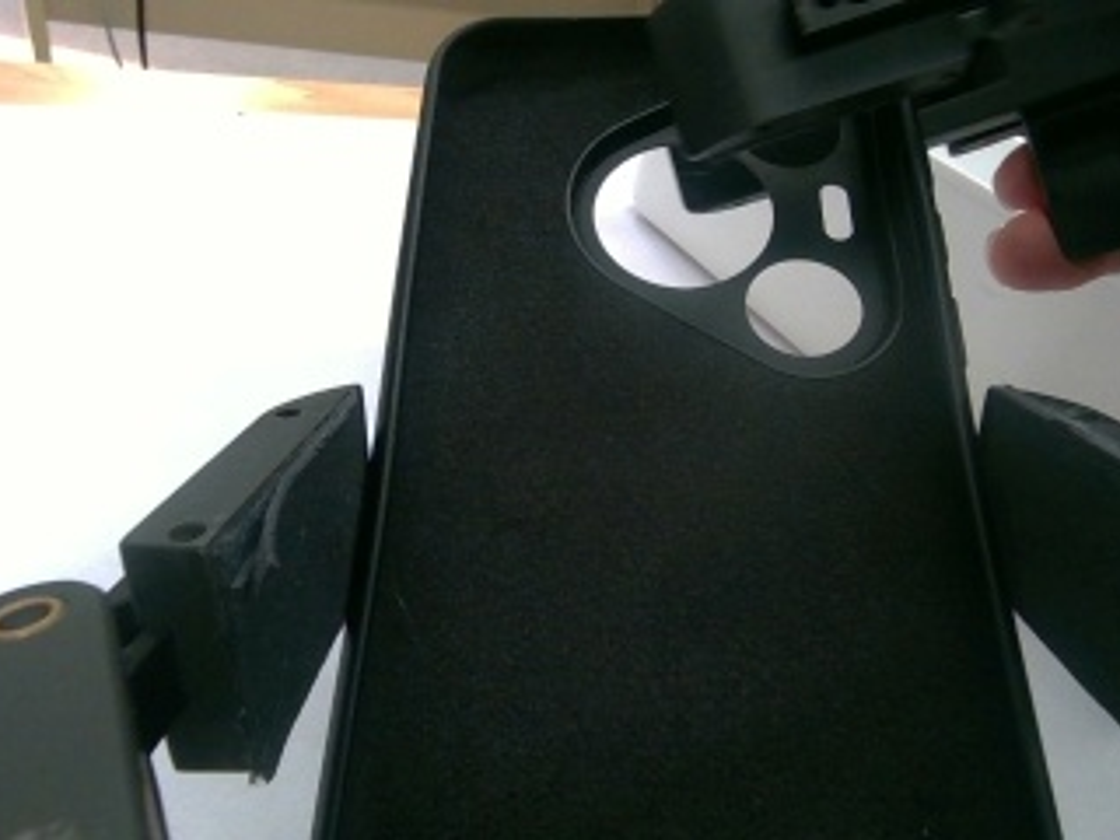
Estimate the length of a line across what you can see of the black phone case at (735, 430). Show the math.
Real span ≈ 7.1 cm
Endpoints: (379, 430), (971, 430)
Span in the image = 971 − 379 = 592 px
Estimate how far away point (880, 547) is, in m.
0.086
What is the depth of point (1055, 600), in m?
0.078
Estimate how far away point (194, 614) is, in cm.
6.2
